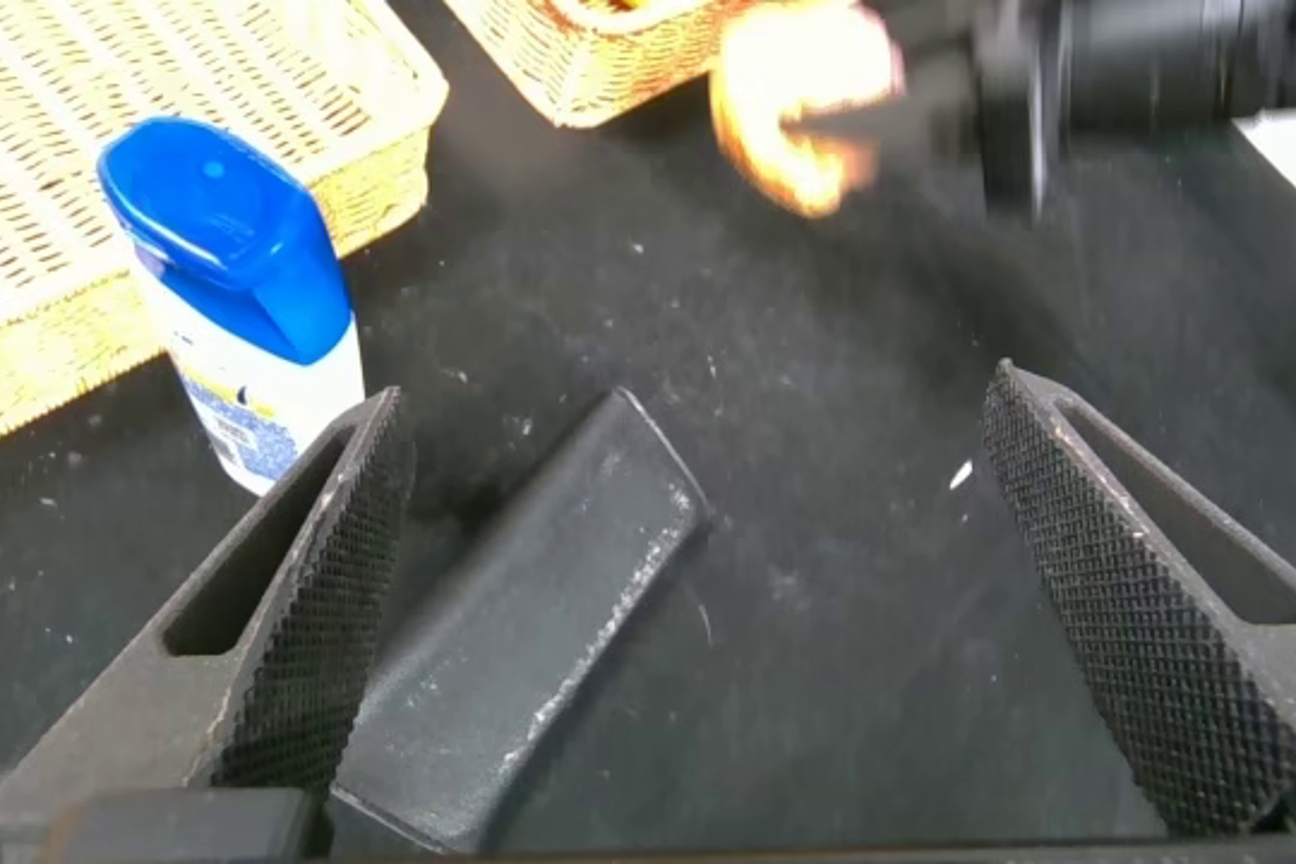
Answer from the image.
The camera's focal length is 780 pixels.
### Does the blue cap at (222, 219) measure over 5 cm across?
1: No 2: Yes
1

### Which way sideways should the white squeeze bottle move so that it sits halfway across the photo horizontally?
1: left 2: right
2

